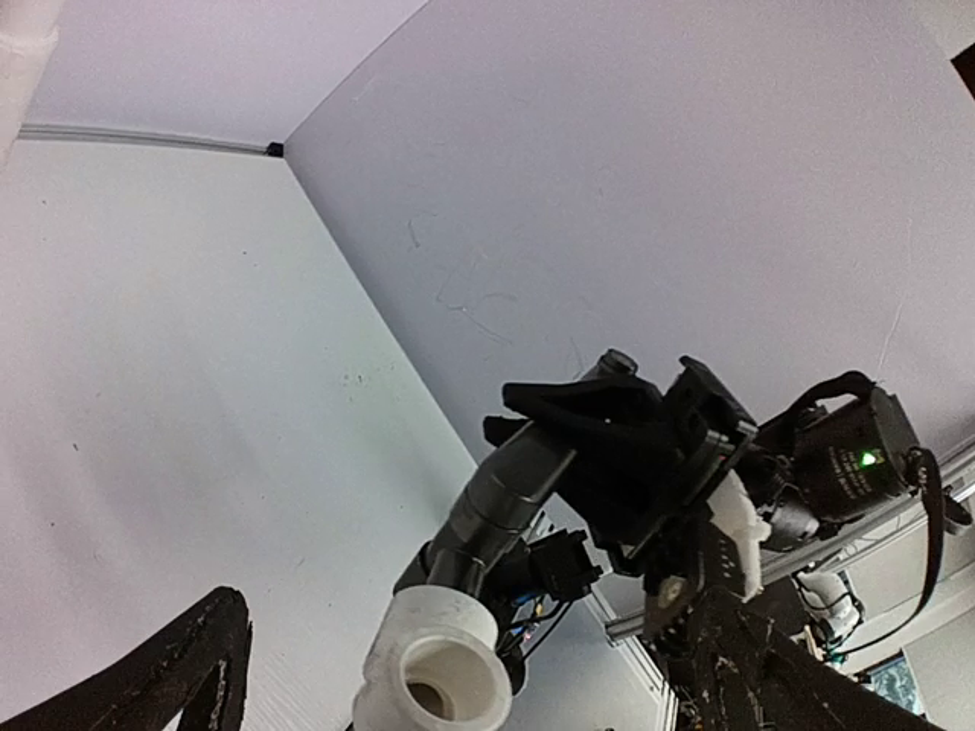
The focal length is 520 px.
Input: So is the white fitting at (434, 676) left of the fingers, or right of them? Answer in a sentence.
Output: With respect to the fingers, the white fitting at (434, 676) is located on the left.
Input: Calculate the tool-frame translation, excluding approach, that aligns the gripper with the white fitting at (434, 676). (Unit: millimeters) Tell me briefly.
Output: Shift 11 mm to the left and 46 mm down.
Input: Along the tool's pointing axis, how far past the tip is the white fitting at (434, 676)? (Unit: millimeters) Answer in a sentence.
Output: To be level with the white fitting at (434, 676), the gripper must still advance 12 mm.
